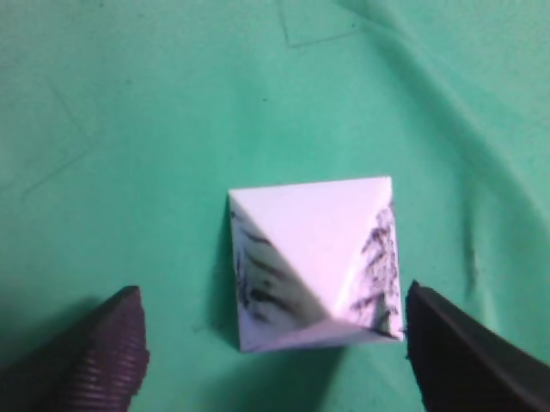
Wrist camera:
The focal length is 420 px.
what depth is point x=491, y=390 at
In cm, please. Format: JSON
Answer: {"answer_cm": 7.2}
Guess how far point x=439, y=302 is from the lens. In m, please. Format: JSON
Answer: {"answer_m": 0.103}
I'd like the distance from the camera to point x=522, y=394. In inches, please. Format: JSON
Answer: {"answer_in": 2.7}
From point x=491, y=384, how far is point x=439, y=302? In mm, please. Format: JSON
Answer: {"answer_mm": 31}
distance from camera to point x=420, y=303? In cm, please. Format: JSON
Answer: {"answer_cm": 10.4}
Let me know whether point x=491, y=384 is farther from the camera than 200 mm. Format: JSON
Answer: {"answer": false}
